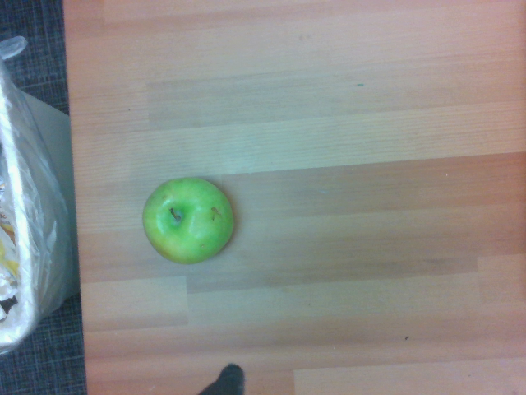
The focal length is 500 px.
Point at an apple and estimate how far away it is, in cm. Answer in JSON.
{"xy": [186, 213], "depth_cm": 40.4}
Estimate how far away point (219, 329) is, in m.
0.438
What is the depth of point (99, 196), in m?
0.449
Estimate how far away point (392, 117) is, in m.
0.440
